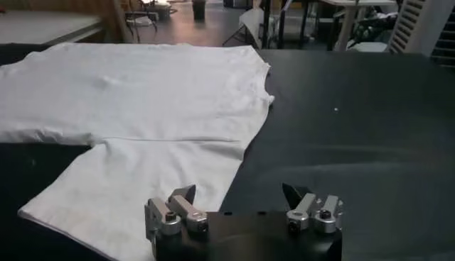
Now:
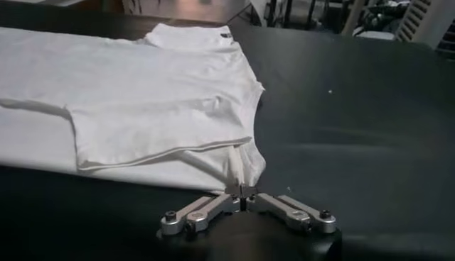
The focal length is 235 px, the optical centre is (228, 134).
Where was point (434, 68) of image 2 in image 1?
[433, 77]
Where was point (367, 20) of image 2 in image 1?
[359, 32]
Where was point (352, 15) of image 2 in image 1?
[344, 28]
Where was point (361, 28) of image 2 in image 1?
[354, 40]
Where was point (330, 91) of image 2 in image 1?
[335, 109]
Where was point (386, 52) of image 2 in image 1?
[384, 65]
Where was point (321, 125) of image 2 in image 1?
[332, 144]
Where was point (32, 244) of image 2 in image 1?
out of view
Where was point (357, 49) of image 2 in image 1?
[355, 64]
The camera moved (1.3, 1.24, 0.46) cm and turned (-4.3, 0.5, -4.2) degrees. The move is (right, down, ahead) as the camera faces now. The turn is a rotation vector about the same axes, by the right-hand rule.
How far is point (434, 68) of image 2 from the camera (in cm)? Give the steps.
In image 1: (433, 77)
Lens distortion: small
With the camera's turn undone = (433, 77) rotated by (4.3, -0.5, 4.2) degrees = (438, 74)
Shift in y = 74 - 68 = 6 px, too small to triangulate
Depth by eye ≈ 48.9 cm
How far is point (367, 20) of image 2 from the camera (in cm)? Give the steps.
In image 1: (359, 32)
Lens distortion: small
With the camera's turn undone = (359, 32) rotated by (4.3, -0.5, 4.2) degrees = (369, 21)
Shift in x = 369 - 367 = 2 px, too small to triangulate
Depth by eye ≈ 170.8 cm
